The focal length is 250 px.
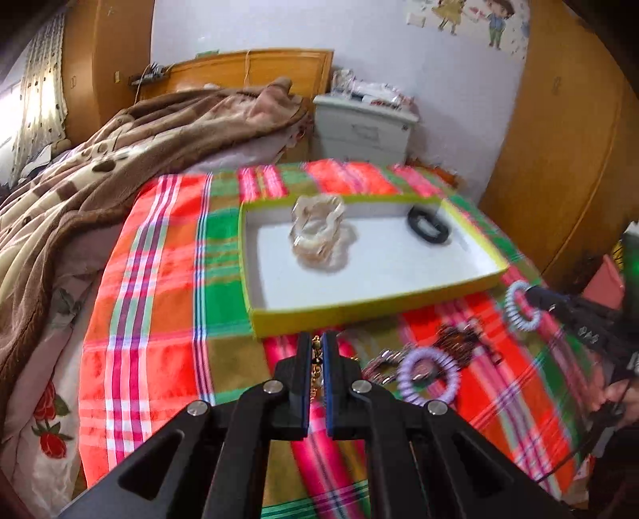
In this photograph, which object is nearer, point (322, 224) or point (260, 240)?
point (322, 224)

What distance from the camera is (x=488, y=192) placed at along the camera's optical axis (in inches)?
45.23

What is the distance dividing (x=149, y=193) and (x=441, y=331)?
42.8 centimetres

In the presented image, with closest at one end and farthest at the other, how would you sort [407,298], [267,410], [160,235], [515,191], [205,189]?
[267,410] → [407,298] → [160,235] → [205,189] → [515,191]

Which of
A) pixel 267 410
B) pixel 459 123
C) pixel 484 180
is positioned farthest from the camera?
pixel 484 180

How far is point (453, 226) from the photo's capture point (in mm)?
302

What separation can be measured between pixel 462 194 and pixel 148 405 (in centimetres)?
163.2

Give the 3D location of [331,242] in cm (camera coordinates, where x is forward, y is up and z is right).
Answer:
(23.1, 3.0, 1.4)

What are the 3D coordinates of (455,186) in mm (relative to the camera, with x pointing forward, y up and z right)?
(1117, 480, 758)

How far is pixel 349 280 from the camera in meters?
0.224

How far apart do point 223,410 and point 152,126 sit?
1.064 metres

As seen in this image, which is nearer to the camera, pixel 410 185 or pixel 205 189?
pixel 205 189

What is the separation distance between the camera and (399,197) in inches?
11.81

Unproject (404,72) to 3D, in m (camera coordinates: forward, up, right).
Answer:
(0.912, 1.080, 0.470)

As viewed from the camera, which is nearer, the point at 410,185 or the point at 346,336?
the point at 346,336

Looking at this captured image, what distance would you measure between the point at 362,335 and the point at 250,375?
9.1 cm

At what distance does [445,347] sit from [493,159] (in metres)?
1.479

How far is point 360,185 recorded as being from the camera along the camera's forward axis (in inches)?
14.07

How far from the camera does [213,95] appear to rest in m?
0.834

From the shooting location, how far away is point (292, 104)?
2.518 feet

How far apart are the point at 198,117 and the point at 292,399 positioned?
1.121m

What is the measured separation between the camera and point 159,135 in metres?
0.664

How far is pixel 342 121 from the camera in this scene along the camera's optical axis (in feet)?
2.629
